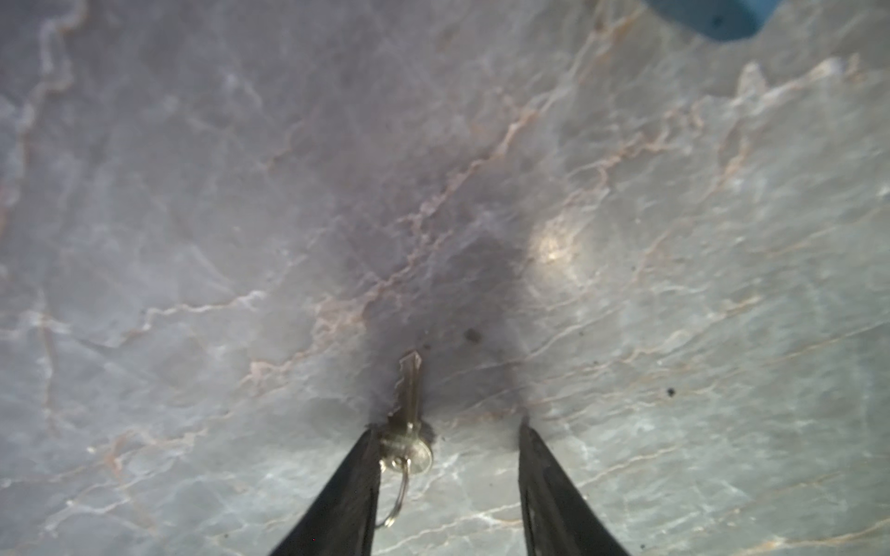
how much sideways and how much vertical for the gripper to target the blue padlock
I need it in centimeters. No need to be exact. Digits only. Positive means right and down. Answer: (+4, -10)
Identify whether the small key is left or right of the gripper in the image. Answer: left
